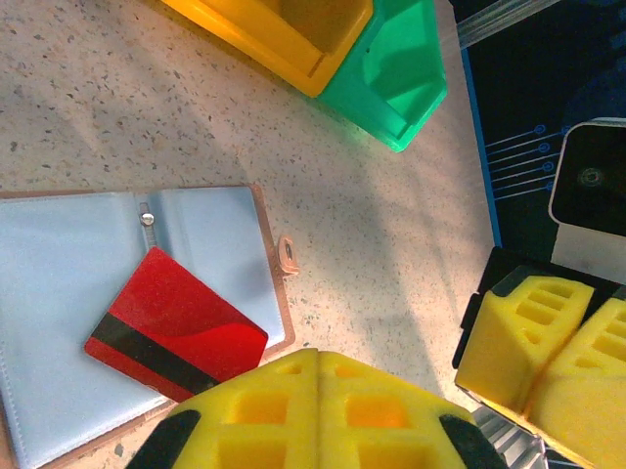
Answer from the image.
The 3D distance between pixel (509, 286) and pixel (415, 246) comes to 27.7cm.
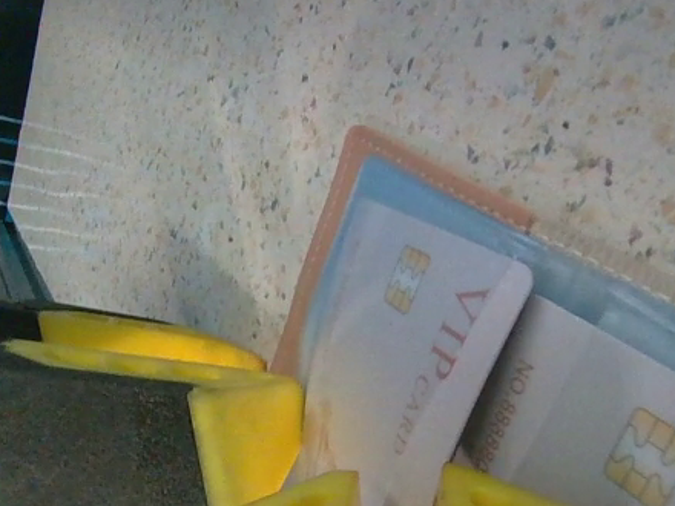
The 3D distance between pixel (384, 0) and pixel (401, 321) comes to 7.8cm.
